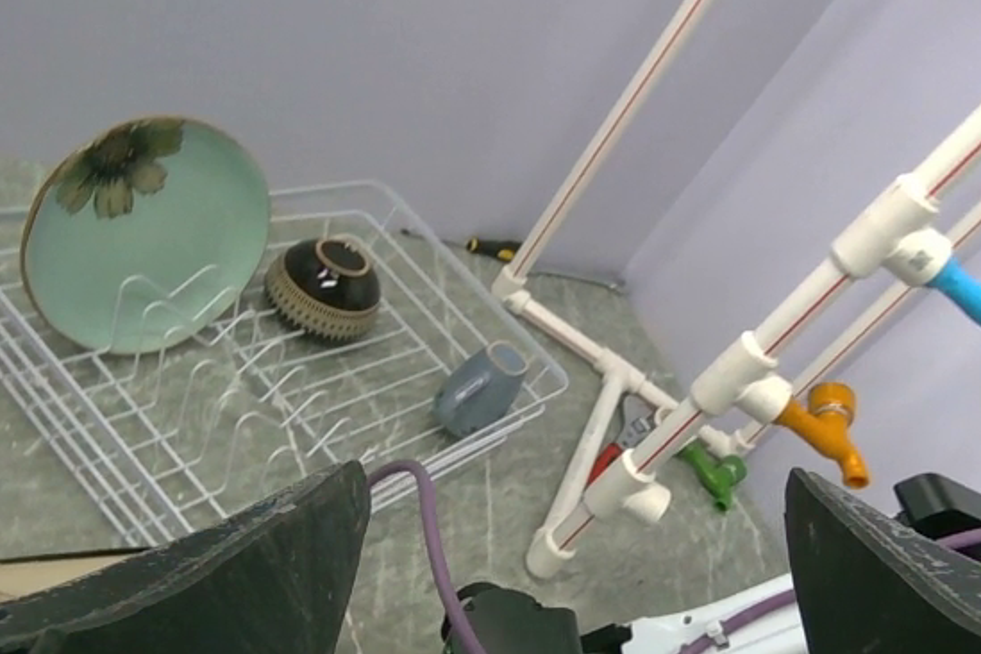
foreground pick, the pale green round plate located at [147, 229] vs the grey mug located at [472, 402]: the pale green round plate
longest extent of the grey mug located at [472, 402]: 0.103 m
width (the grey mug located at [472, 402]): 0.064 m
